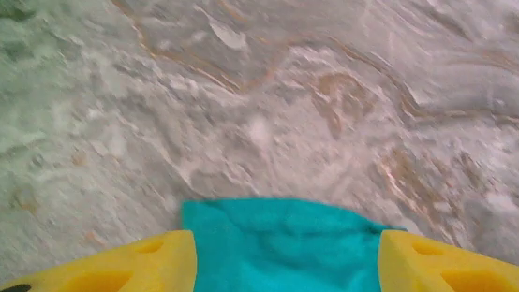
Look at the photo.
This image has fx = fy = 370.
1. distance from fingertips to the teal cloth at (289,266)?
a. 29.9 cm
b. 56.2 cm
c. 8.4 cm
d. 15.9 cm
d.
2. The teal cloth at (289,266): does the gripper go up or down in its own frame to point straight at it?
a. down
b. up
a.
